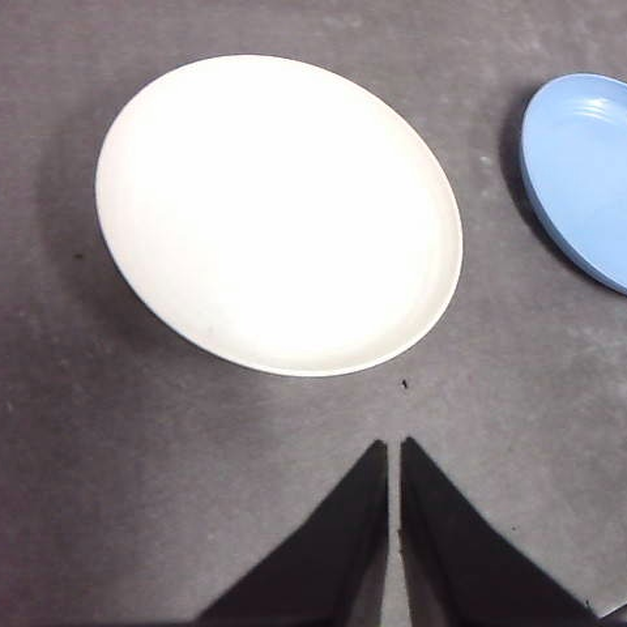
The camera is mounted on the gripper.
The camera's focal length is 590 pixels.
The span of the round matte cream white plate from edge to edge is 0.20 metres.
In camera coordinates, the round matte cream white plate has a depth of 0.35 metres.
